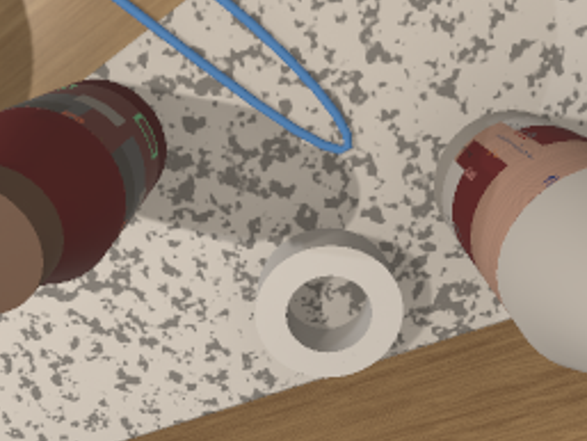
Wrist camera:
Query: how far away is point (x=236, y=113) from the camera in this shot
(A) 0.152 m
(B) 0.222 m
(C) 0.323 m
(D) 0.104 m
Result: (B)
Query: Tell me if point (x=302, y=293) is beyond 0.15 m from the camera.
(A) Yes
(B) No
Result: (A)
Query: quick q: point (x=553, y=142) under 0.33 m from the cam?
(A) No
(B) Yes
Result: (B)
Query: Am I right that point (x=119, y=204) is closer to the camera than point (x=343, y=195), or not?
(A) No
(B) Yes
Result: (B)
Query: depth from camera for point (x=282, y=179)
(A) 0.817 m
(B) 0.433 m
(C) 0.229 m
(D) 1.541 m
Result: (C)
